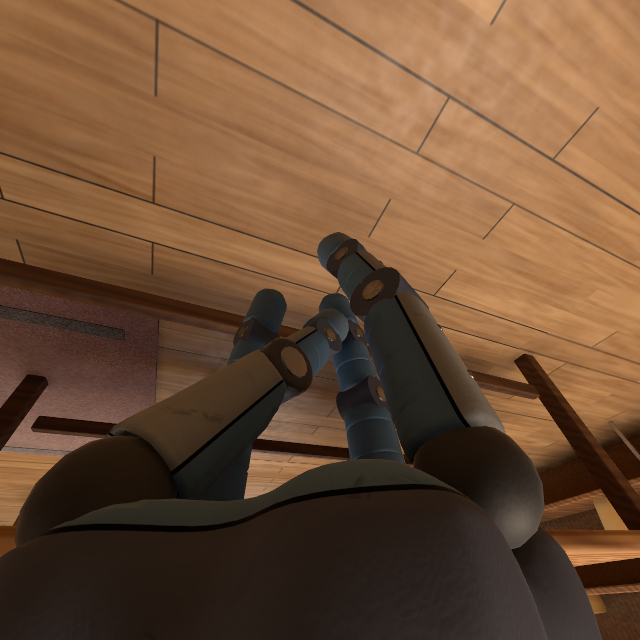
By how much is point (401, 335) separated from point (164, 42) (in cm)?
84.6

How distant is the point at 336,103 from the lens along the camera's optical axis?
67.4cm

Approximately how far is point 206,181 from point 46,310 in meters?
0.806

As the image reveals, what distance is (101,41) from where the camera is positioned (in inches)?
22.79

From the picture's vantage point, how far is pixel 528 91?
26.84 inches

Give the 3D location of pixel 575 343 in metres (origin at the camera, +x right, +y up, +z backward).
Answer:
(1.258, -0.116, -1.400)

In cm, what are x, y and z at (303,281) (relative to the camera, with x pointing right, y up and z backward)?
(-6.0, 14.0, -103.3)

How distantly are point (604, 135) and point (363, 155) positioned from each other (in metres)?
0.646

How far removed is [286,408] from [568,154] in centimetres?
158.4

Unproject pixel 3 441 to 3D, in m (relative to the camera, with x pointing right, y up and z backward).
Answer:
(-1.247, -0.479, -1.121)

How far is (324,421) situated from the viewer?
1.813 m

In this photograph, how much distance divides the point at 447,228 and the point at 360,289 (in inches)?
38.09

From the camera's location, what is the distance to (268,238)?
906mm

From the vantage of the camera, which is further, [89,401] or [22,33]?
[89,401]

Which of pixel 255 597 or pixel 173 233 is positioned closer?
pixel 255 597

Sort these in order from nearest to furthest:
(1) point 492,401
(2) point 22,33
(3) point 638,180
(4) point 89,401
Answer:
(2) point 22,33, (3) point 638,180, (4) point 89,401, (1) point 492,401

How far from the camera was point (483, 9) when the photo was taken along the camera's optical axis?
0.581 m

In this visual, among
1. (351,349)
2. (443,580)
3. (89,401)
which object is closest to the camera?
(443,580)

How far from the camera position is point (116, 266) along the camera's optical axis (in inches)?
37.06

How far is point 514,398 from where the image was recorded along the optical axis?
1.758 m

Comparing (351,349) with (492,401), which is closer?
(351,349)

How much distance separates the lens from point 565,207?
0.896 meters

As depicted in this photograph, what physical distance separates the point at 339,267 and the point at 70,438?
234.1cm
